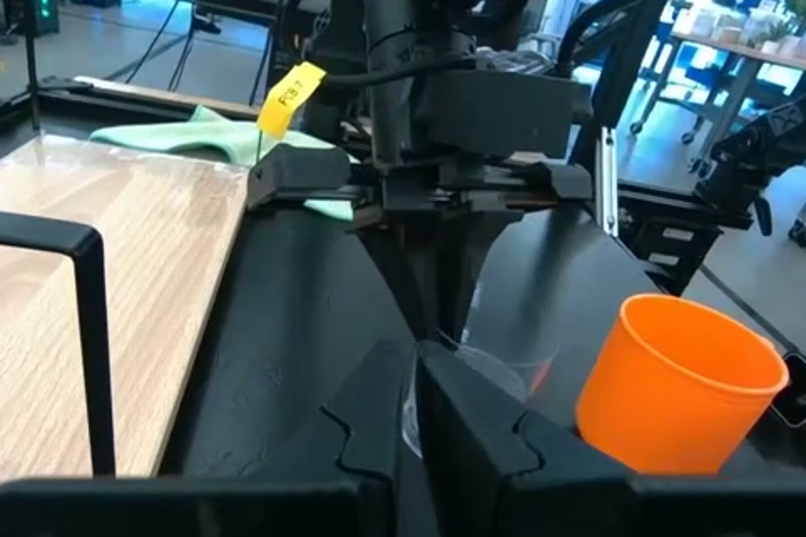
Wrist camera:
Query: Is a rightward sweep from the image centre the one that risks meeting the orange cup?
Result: Yes
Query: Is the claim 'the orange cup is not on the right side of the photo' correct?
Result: No
